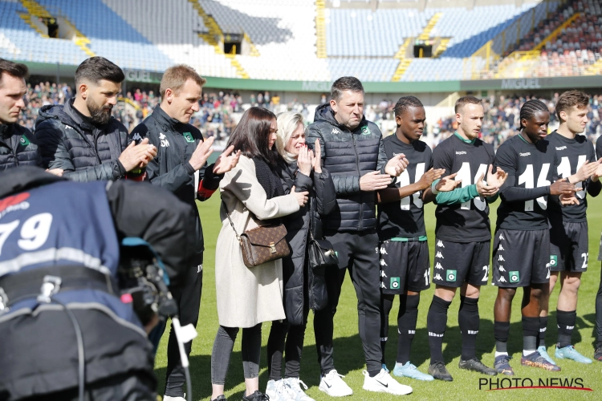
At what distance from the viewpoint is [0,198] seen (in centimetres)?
226

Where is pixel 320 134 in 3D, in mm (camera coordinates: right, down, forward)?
(162, -545, 5465)

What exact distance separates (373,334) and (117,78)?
2.83 meters

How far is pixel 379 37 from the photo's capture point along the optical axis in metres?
39.9

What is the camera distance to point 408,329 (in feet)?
19.1

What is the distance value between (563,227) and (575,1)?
111 ft

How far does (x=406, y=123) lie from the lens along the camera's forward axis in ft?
19.2

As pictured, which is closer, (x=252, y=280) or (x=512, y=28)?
(x=252, y=280)

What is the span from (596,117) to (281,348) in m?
29.0

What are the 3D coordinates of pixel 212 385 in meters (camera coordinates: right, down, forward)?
(-0.65, 1.35, 4.83)

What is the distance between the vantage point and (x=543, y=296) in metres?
6.17

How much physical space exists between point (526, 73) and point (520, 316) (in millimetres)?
27808

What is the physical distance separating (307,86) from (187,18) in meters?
8.37

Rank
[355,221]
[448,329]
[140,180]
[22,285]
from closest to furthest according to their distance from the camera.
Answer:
[22,285] → [140,180] → [355,221] → [448,329]

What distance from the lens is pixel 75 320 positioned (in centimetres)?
202

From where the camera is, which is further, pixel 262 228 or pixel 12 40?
pixel 12 40

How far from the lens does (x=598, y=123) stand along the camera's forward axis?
29.9 meters

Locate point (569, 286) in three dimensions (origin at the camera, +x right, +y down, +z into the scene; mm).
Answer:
(2629, 845, 6500)

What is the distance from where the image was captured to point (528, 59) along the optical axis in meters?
33.7

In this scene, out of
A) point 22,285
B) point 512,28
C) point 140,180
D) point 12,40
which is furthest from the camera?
point 512,28

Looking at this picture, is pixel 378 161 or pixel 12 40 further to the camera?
pixel 12 40

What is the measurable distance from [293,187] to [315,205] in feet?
0.91

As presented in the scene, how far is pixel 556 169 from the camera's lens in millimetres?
6289
